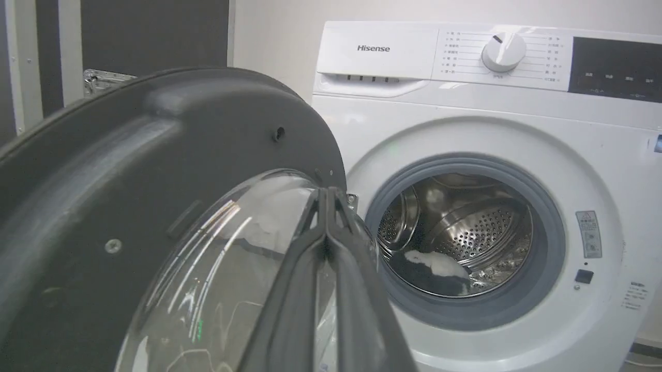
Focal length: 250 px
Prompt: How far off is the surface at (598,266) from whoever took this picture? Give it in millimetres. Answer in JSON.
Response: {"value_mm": 385}

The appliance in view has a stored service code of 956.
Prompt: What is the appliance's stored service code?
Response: 956

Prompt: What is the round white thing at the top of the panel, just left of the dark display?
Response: A control knob

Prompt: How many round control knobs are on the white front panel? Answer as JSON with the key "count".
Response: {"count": 1}

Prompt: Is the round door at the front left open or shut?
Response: Open

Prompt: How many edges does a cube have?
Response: 12 edges

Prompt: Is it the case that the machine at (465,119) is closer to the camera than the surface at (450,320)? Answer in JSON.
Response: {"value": true}

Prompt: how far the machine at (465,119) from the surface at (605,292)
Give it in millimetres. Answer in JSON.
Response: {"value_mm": 362}

